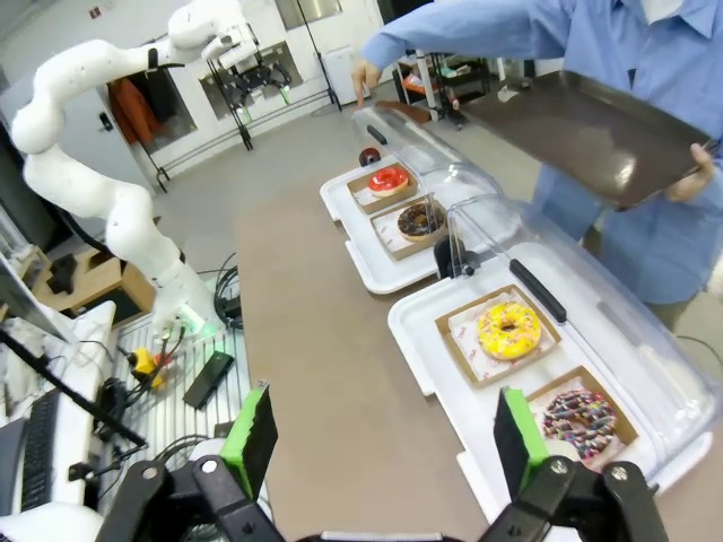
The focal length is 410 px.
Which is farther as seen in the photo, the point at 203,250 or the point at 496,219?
the point at 203,250

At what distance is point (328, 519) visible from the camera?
1.535 feet

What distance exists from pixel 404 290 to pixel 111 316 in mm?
980

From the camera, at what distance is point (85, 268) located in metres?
2.562

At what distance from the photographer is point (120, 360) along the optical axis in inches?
41.22

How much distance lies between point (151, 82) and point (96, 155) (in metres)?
0.942

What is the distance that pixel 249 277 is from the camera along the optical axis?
884mm

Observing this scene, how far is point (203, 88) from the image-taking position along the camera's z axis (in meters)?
3.658

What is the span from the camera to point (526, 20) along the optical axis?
0.551 meters

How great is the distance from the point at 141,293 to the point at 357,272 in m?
2.298

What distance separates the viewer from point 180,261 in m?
0.946

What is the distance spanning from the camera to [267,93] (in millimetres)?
3853

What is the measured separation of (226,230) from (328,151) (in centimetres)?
108.5

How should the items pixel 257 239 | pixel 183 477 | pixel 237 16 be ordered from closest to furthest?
pixel 183 477 < pixel 237 16 < pixel 257 239

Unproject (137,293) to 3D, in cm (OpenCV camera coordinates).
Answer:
(-151.6, 8.8, 247.5)

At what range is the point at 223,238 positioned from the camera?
276.0 centimetres

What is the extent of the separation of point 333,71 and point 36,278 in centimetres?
336.8

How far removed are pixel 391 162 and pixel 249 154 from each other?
3152mm

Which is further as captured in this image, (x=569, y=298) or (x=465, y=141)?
(x=465, y=141)

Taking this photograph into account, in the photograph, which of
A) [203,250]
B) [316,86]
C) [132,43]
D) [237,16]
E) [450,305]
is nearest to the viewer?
[450,305]

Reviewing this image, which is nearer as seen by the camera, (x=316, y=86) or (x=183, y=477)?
(x=183, y=477)

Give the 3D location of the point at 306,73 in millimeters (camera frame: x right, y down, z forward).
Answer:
(-572, -2130, 3839)

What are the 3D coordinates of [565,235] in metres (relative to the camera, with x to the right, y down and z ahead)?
(0.341, -0.075, 0.626)
